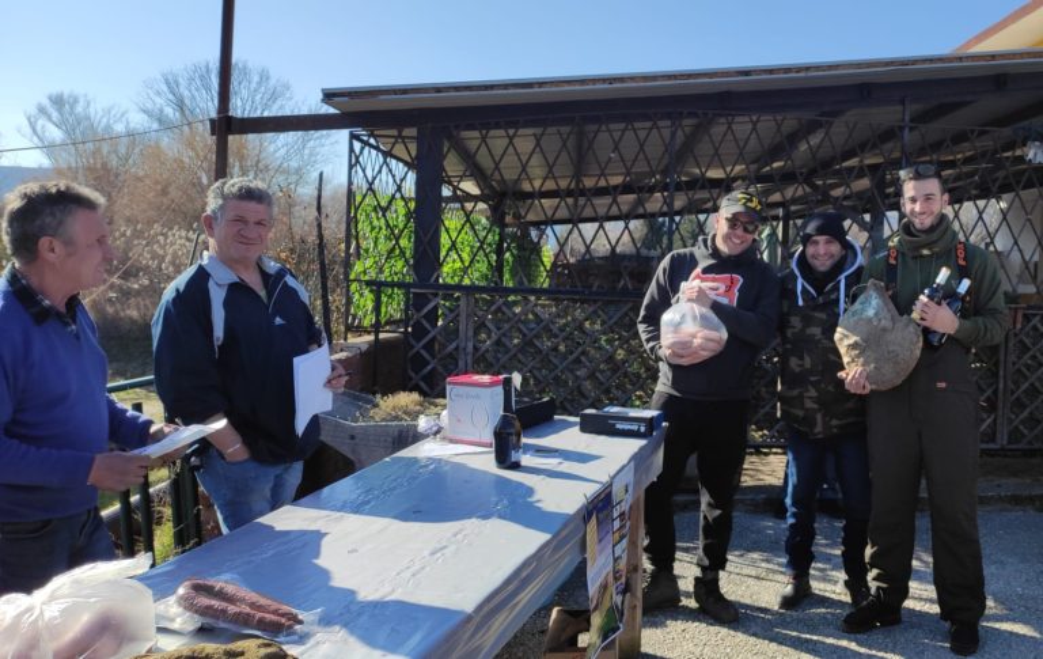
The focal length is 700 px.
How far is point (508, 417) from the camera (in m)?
2.137
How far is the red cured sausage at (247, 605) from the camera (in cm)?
114.7
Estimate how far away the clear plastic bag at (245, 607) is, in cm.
113.6
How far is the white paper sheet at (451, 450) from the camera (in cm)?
234.4
